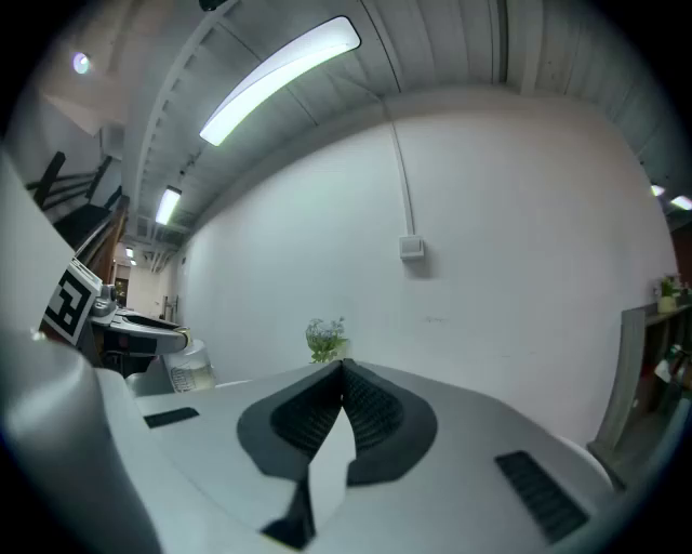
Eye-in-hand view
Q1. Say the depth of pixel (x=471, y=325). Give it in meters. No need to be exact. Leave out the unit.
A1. 0.45

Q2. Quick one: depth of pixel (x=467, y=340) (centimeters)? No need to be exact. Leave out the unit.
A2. 44

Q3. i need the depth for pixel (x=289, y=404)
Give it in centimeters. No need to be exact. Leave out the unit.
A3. 6

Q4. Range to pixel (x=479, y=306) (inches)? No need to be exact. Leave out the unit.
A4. 18

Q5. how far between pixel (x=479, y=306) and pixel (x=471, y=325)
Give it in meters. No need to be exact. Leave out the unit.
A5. 0.07

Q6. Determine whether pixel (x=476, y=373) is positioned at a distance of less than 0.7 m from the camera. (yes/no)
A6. Yes

